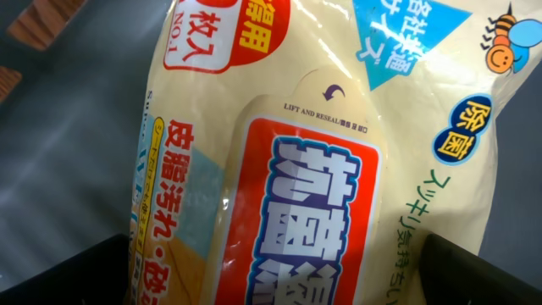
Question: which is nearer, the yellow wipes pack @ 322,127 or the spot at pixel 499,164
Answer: yellow wipes pack @ 322,127

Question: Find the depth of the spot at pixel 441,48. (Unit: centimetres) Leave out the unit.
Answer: 7.9

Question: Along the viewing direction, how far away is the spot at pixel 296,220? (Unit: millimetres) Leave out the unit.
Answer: 68

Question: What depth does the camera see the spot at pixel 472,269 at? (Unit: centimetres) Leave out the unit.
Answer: 6.6

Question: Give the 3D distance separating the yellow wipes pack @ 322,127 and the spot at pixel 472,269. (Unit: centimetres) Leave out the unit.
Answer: 5.0

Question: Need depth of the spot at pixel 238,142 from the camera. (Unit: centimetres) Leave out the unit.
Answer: 6.4

